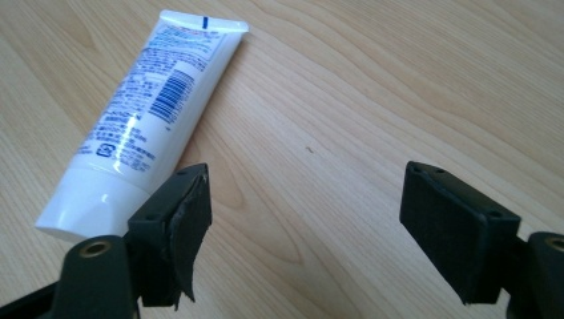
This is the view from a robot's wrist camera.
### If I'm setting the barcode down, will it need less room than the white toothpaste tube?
yes

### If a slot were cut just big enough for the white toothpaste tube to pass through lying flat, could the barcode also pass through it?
yes

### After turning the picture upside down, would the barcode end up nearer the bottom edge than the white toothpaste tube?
yes

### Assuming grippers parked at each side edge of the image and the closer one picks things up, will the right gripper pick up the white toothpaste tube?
no

